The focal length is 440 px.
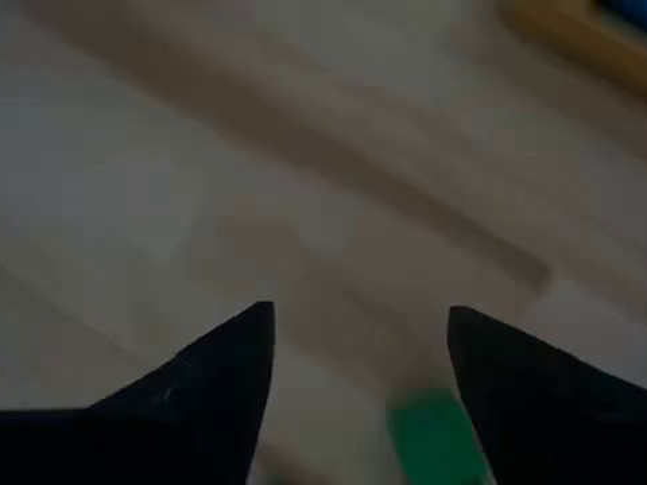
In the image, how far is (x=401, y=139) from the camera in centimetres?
20.6

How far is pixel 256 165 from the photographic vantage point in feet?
0.691

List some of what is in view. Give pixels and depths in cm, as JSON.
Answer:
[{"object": "green block", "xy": [434, 429], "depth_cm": 16.8}]

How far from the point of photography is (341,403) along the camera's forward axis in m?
0.200

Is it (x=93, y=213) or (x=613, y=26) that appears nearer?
(x=613, y=26)

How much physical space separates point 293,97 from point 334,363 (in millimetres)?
127

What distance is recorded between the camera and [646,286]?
0.633 ft

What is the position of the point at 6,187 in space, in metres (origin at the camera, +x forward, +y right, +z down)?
(0.221, -0.160, -0.028)

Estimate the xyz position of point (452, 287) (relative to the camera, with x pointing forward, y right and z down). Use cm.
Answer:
(20.0, 5.8, 2.1)

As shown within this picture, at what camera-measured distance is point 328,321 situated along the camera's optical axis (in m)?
0.203

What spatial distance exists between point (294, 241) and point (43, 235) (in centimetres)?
12.6

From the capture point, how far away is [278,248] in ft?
0.680

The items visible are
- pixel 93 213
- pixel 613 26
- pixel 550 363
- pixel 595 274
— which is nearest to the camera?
pixel 550 363

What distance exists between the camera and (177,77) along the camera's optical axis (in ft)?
0.711

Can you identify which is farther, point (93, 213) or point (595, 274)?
point (93, 213)

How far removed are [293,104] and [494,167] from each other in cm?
9.8

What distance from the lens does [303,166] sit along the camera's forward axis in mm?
209

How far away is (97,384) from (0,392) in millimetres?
50
